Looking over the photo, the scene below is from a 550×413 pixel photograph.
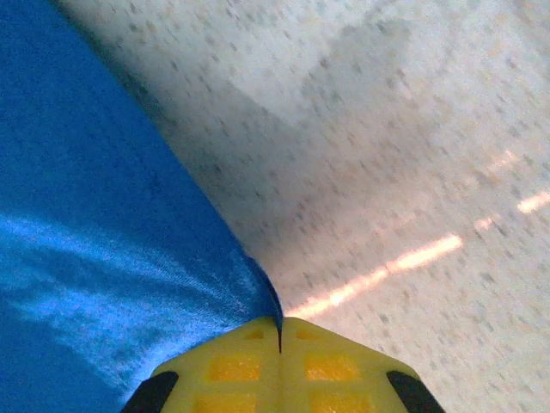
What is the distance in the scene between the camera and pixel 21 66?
143mm

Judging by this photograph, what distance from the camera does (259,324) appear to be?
3.29 inches

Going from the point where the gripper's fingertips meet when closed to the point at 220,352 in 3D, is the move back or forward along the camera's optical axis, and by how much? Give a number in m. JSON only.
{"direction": "back", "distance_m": 0.022}

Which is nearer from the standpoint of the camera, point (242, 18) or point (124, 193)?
point (242, 18)

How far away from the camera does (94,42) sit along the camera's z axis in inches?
5.63

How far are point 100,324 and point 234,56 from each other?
166 mm

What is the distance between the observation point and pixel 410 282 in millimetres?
155

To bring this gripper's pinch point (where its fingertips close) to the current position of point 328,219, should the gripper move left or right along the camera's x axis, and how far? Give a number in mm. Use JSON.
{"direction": "right", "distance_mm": 22}

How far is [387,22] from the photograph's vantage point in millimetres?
116

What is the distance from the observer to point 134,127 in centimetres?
14.7

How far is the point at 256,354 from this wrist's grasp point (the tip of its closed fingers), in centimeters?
2.4

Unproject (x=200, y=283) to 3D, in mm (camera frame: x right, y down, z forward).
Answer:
(-38, 37, 170)

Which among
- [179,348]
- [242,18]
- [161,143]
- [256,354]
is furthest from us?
[179,348]

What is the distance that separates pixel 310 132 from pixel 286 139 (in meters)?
0.011

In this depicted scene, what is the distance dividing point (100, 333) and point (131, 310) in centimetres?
3.2

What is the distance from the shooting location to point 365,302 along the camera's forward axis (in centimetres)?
16.4

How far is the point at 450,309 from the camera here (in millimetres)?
156

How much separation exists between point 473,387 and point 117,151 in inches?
8.29

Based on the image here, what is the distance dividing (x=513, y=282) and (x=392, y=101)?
0.310 ft

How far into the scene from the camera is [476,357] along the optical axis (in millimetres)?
163

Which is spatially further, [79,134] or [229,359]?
[79,134]

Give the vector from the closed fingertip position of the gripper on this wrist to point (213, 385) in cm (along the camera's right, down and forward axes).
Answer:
(-1.3, -0.3, -3.2)

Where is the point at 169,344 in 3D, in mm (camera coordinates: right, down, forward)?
(-60, 76, 190)

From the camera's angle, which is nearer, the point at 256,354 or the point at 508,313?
the point at 256,354

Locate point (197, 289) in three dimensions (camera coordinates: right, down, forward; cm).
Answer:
(-4.0, 4.1, 17.2)

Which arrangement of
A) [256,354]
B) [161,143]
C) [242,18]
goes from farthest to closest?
[161,143], [242,18], [256,354]

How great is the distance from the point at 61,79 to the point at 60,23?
0.071ft
